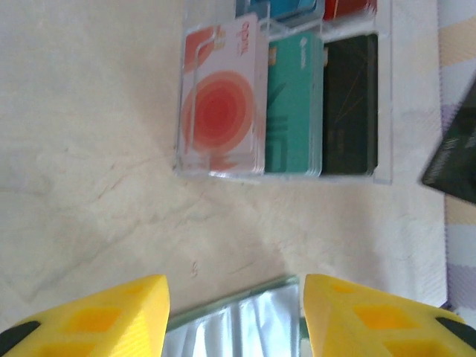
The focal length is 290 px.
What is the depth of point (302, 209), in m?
0.283
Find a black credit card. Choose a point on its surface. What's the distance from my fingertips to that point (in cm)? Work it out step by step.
Where the fingertips would meet: at (236, 289), depth ≈ 9.3 cm
Black credit card: at (351, 71), depth ≈ 17.4 cm
Ahead = object depth − fingertip depth = 17.4 − 9.3 = 8.1 cm
Right of the fingertips ≈ 7.0 cm
Down from the fingertips ≈ -10.0 cm
Total distance = √(ahead² + right² + down²) = √(8.1² + 7.0² + (-10.0)²) = 14.6 cm
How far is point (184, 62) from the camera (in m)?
0.202
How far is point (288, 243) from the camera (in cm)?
26.9
